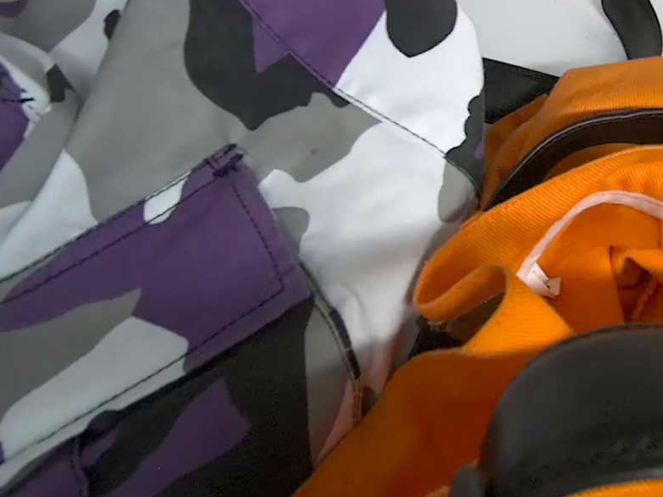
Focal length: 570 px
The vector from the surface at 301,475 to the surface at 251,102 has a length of 12.4 cm.
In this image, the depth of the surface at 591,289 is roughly 21.5 cm.
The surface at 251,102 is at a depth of 22.8 cm.
